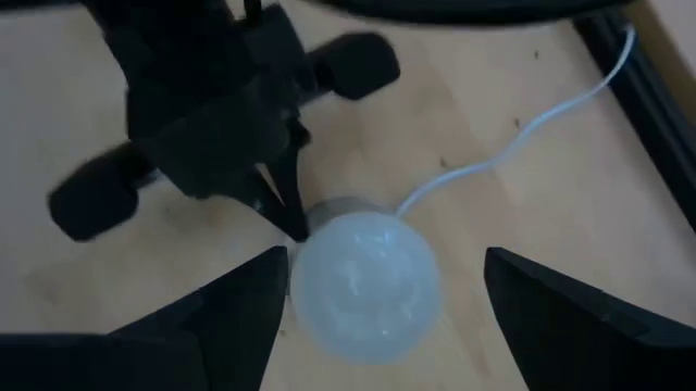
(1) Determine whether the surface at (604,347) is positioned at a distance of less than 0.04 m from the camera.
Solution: Nope.
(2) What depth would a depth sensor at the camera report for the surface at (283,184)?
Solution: From the lens, the surface at (283,184) is about 0.218 m away.
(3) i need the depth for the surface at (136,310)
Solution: The distance from the camera to the surface at (136,310) is 0.261 m.
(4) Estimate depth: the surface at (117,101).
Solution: The distance from the camera to the surface at (117,101) is 0.281 m.
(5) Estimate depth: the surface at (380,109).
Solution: Seen from the camera, the surface at (380,109) lies at a depth of 0.293 m.
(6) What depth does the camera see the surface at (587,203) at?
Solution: The camera sees the surface at (587,203) at a depth of 0.290 m.
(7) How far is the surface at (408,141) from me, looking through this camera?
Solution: The surface at (408,141) is at a depth of 0.290 m.
